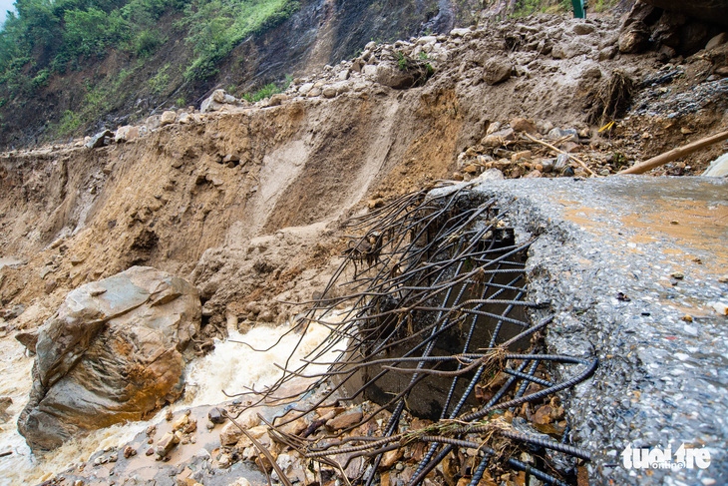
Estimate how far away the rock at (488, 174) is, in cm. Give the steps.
Edge pixels: (473, 179), (503, 175)
True size ≈ 32.8 cm
Size in pixels = √((503 - 473)² + (179 - 175)²) = 30 px
Focal length ≈ 330 px
Depth = focal length · true size / size in pixels = 330 · 32.8 / 30 = 360.8 cm
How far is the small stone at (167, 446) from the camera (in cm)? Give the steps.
Edge pixels: (155, 457), (180, 433)
True size ≈ 32.1 cm
Size in pixels = √((180 - 155)² + (457 - 433)²) = 35 px
Depth = focal length · true size / size in pixels = 330 · 32.1 / 35 = 302.7 cm
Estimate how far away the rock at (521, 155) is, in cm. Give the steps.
Edge pixels: (511, 157), (531, 153)
True size ≈ 24.6 cm
Size in pixels = √((531 - 511)² + (157 - 153)²) = 20 px
Depth = focal length · true size / size in pixels = 330 · 24.6 / 20 = 405.9 cm
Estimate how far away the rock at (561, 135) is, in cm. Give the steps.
Edge pixels: (547, 135), (578, 137)
True size ≈ 39.2 cm
Size in pixels = √((578 - 547)² + (137 - 135)²) = 31 px
Depth = focal length · true size / size in pixels = 330 · 39.2 / 31 = 417.3 cm
